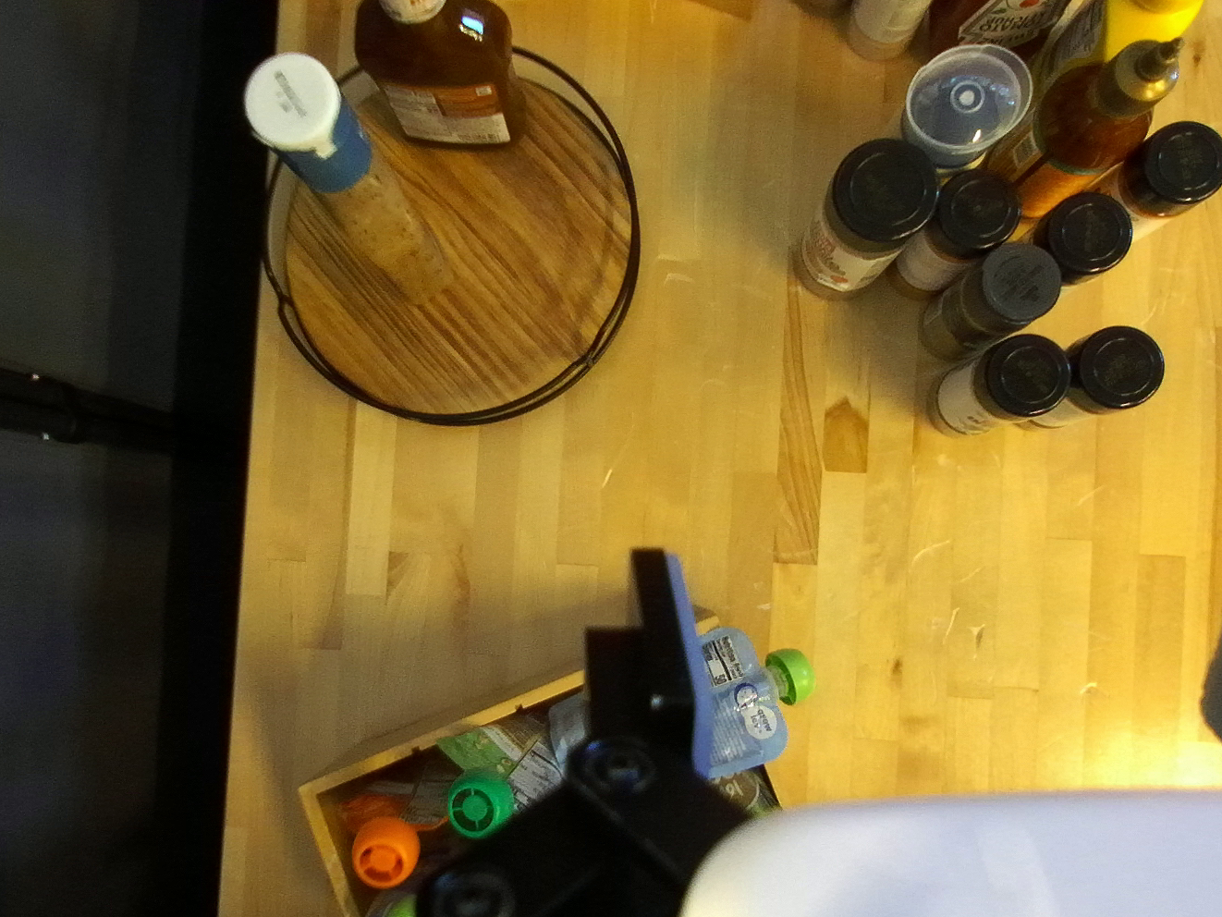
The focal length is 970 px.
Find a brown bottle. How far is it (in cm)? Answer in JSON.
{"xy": [433, 40], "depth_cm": 49.5}
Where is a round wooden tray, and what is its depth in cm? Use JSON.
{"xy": [458, 359], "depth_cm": 62.7}
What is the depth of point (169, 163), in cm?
85.1
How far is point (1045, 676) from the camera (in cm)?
61.2
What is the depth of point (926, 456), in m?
0.62
